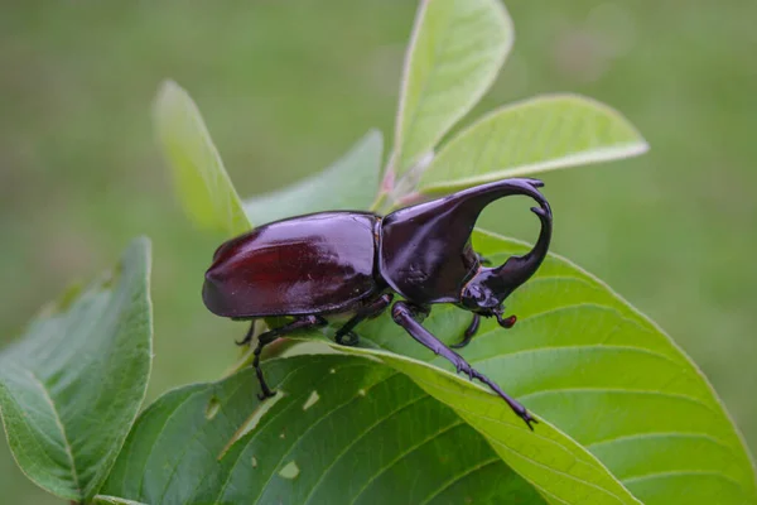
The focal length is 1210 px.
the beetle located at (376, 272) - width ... 1.8 cm
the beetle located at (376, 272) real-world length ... 4.8 cm
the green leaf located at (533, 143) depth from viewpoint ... 17.2 cm
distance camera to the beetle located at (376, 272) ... 17.5 cm
